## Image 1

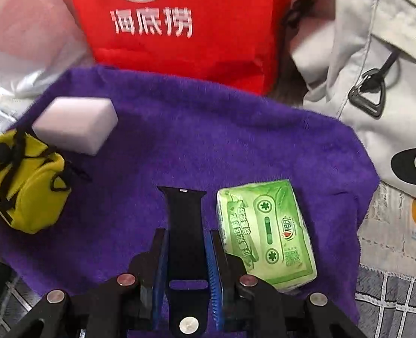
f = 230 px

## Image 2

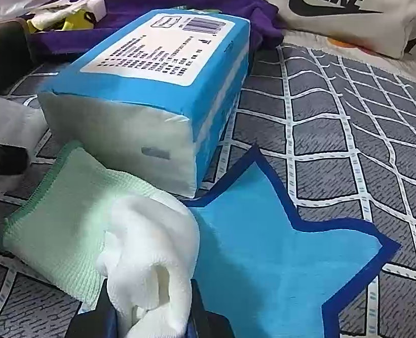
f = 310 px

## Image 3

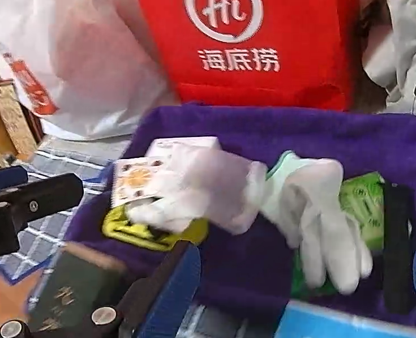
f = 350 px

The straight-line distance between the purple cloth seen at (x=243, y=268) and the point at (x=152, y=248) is 88 mm.
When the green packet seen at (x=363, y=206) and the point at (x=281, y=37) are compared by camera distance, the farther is the point at (x=281, y=37).
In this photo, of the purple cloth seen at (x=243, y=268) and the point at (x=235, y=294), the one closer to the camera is the point at (x=235, y=294).
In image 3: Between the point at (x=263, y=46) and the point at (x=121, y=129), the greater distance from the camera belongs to the point at (x=121, y=129).
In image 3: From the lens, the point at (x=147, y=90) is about 456 mm away.
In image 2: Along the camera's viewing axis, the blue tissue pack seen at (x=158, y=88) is 142 mm out.
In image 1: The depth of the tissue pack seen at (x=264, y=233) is 137 mm.
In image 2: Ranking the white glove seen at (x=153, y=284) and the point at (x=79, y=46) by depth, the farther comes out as the point at (x=79, y=46).
